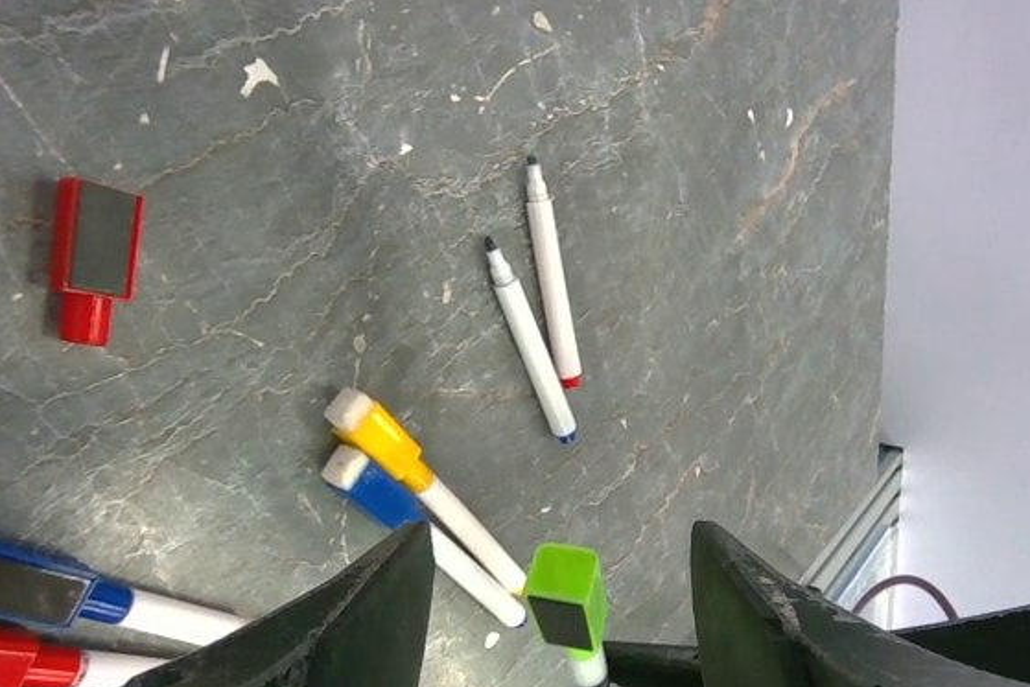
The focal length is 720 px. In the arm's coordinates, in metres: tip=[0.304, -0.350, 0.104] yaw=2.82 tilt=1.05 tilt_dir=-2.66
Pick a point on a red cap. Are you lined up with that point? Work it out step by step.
Red cap: pixel (85, 315)
Going straight down, the gripper lands at: (330, 469)
Error right in the picture ≈ -0.056 m
Error up in the picture ≈ 0.045 m
Picture right, in the arm's axes = (cos(yaw), sin(yaw)) = (cos(2.82), sin(2.82)) = (-0.949, 0.316)
Picture up, in the arm's axes = (-sin(yaw), cos(yaw)) = (-0.316, -0.949)
Move = error right × picture right + error up × picture up = -0.056 × (-0.949, 0.316) + 0.045 × (-0.316, -0.949) = (0.039, -0.060) m
New position = tip + move = (0.304, -0.350) + (0.039, -0.060) = (0.343, -0.410) m
Distance to move = √(0.039² + (-0.060)²) = 0.072 m
Lined up (within 0.02 m)? 0.072 ≥ 0.02, so no
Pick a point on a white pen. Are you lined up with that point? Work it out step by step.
White pen: pixel (507, 288)
Going straight down, the gripper lands at: (330, 469)
Error right in the picture ≈ 0.072 m
Error up in the picture ≈ 0.049 m
Picture right, in the arm's axes = (cos(yaw), sin(yaw)) = (cos(2.82), sin(2.82)) = (-0.949, 0.316)
Picture up, in the arm's axes = (-sin(yaw), cos(yaw)) = (-0.316, -0.949)
Move = error right × picture right + error up × picture up = 0.072 × (-0.949, 0.316) + 0.049 × (-0.316, -0.949) = (-0.084, -0.024) m
New position = tip + move = (0.304, -0.350) + (-0.084, -0.024) = (0.220, -0.374) m
Distance to move = √((-0.084)² + (-0.024)²) = 0.087 m
Lined up (within 0.02 m)? 0.087 ≥ 0.02, so no
